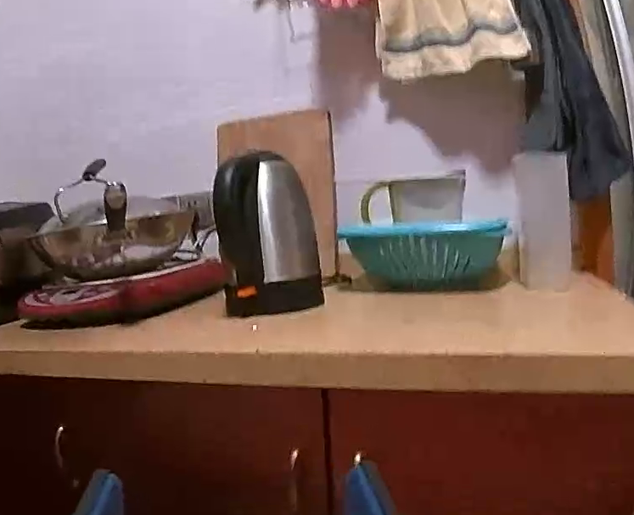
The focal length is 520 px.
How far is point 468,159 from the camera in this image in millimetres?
1020

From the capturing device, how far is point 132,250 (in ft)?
2.784

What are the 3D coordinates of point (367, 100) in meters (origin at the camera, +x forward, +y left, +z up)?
(1.066, -0.112, 0.332)

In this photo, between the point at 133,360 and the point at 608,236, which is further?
the point at 608,236

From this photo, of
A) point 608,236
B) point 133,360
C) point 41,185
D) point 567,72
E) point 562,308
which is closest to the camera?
point 133,360

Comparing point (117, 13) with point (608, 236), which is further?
point (117, 13)

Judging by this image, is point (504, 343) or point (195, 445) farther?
point (195, 445)

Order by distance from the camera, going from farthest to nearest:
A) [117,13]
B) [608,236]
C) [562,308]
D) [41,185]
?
[41,185]
[117,13]
[608,236]
[562,308]

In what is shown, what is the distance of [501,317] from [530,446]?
177 mm

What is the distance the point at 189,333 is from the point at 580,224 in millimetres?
757

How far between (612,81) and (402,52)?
1.649 ft

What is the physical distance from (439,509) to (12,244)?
89.7 centimetres

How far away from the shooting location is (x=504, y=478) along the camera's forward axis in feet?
1.635

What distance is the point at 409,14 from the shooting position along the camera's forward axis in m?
0.946

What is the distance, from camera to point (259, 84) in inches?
44.15

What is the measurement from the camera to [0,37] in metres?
1.315

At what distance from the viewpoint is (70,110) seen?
1.262 metres

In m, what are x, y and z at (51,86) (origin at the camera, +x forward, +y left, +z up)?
(1.275, 0.713, 0.511)

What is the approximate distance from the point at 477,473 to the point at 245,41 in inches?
39.44

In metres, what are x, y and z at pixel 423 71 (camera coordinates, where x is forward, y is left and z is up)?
(0.947, -0.212, 0.360)

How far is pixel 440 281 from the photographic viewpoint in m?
0.810

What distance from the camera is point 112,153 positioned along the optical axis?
1.237 meters

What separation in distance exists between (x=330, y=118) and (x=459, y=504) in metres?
0.812
